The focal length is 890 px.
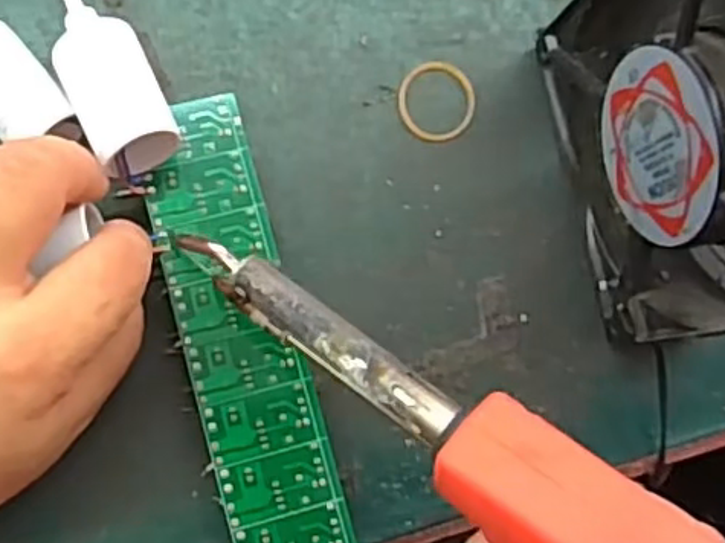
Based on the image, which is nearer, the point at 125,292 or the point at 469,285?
the point at 125,292

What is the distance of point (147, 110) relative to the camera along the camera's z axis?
28.2cm

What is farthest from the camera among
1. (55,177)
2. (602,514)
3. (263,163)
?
(263,163)

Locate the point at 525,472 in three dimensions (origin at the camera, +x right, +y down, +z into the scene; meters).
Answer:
(0.039, 0.048, 0.214)

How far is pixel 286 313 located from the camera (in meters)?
0.252

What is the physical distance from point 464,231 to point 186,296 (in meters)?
0.106

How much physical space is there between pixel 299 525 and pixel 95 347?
0.306ft

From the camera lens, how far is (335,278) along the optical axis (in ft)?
1.036

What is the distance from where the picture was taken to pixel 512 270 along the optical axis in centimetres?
33.2

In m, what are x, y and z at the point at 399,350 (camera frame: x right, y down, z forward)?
(0.012, 0.028, 0.317)

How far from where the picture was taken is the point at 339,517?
28.8 cm

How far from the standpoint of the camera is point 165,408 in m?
0.301

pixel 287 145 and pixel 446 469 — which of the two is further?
pixel 287 145

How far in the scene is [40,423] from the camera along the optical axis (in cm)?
23.8

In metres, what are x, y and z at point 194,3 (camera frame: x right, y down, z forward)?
(-0.062, -0.097, 0.323)

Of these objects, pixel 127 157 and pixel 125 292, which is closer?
pixel 125 292

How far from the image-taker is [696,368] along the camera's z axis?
33.8 cm

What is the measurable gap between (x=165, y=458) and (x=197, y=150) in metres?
0.106

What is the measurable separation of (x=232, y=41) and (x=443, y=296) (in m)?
0.120

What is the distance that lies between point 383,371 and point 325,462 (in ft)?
0.212

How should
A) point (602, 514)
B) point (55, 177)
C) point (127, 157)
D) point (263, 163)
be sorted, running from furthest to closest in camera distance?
point (263, 163) → point (127, 157) → point (55, 177) → point (602, 514)

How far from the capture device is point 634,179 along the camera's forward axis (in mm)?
296

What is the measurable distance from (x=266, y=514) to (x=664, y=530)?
0.421 ft
